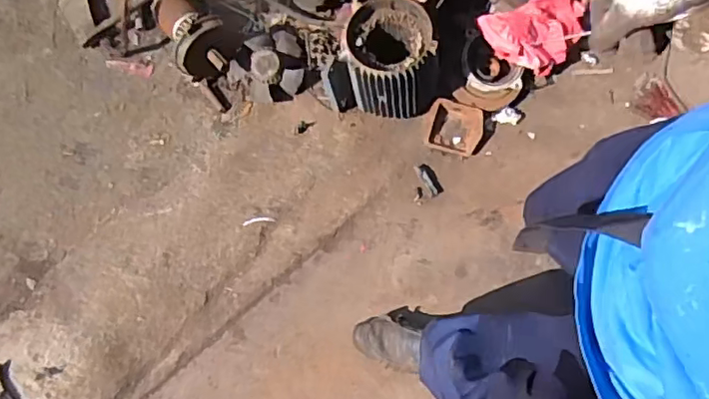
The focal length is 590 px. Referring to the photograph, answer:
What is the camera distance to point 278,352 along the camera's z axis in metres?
1.268

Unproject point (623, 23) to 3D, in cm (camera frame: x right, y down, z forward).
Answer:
(26.7, -17.5, 58.5)

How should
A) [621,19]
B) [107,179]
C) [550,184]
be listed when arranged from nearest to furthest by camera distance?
[621,19], [550,184], [107,179]

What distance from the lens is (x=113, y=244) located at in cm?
136.5

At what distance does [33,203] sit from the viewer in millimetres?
1415

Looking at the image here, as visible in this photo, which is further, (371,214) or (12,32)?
(12,32)

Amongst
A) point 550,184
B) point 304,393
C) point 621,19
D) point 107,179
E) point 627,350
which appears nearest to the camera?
point 627,350

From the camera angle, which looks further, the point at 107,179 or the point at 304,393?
the point at 107,179

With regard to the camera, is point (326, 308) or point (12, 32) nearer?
point (326, 308)

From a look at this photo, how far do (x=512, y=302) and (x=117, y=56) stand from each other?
1.135 m

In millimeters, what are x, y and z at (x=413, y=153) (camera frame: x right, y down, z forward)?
(140, -110, 1394)

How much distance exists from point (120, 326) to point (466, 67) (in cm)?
98.7

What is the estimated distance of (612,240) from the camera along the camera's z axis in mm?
450

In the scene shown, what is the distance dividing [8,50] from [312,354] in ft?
3.626

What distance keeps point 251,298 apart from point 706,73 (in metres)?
1.241

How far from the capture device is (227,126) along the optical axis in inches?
57.13

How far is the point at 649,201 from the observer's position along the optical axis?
1.582 ft

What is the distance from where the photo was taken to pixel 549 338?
2.315 ft

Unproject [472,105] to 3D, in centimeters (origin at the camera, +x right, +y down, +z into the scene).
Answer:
(28.0, -22.3, 139.4)

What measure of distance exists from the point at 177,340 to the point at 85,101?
658 mm

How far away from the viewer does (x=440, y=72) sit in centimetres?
139.1

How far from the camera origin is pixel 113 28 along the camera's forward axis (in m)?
1.500

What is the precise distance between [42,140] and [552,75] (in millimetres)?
1255
